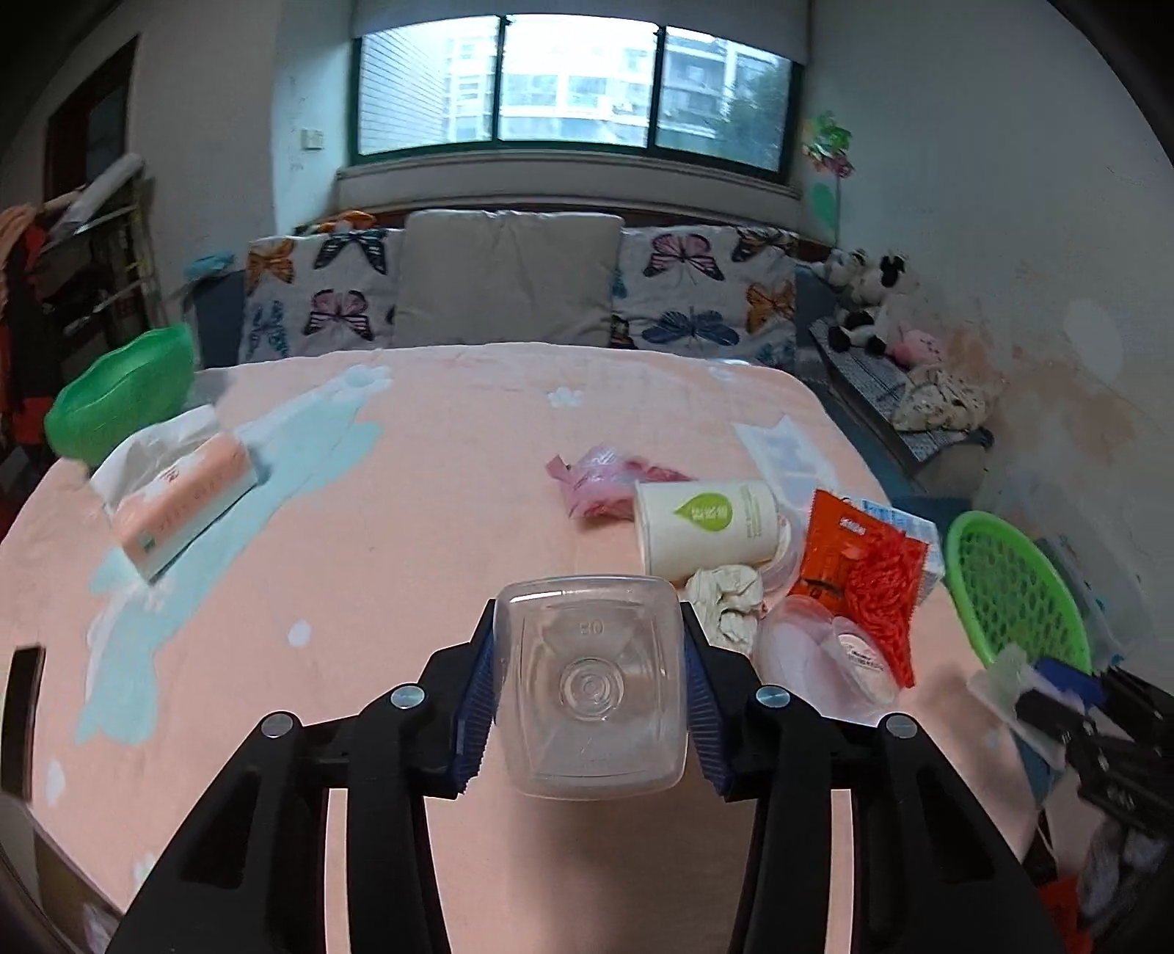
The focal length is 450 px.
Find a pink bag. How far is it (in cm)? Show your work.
Location: (596, 485)
Edges: (616, 518), (620, 451)
Apparent size = sqrt((620 - 616)^2 + (518 - 451)^2) = 67 px
Actual size: about 5.2 cm
Distance = focal length * actual size / apparent size = 450 * 5.2 / 67 = 34.9 cm
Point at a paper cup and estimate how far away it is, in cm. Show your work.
Location: (698, 525)
Edges: (705, 482), (708, 568)
Apparent size = sqrt((708 - 705)^2 + (568 - 482)^2) = 86 px
Actual size: about 5.0 cm
Distance = focal length * actual size / apparent size = 450 * 5.0 / 86 = 26.2 cm
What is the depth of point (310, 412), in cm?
44.0
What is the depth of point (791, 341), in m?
1.20
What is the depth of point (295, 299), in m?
0.95
